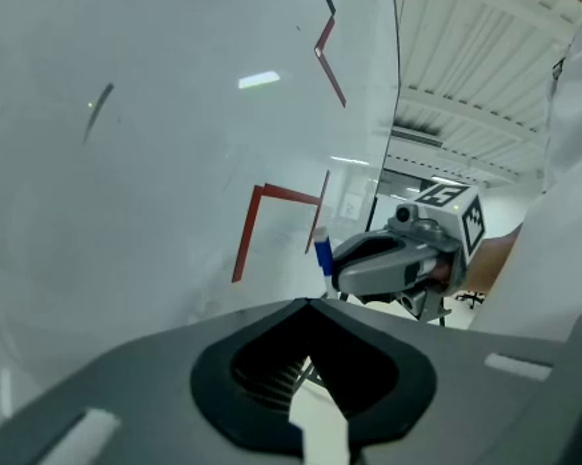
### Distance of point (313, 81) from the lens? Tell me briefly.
6.3 inches from the camera.

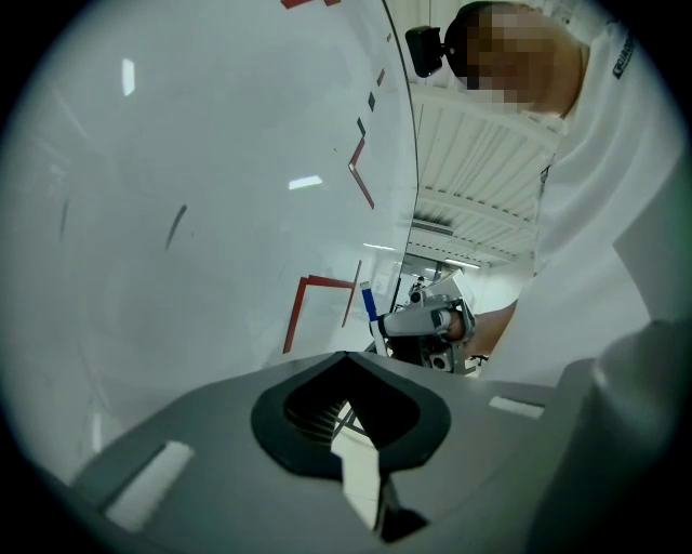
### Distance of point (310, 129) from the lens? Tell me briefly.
4.2 inches from the camera.

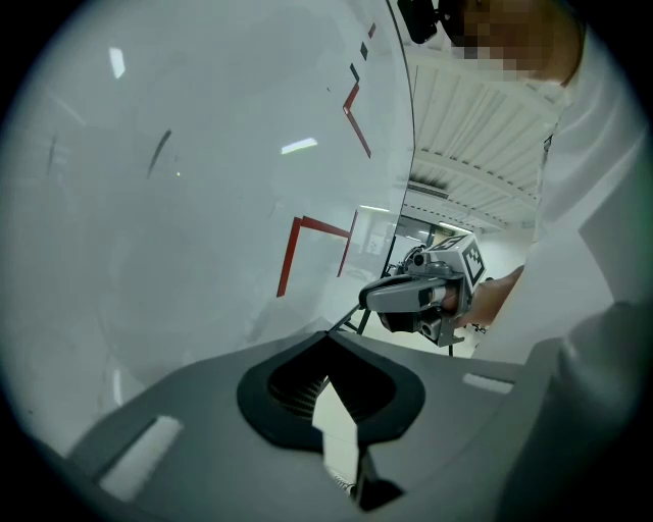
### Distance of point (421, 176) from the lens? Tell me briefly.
116.5 inches from the camera.

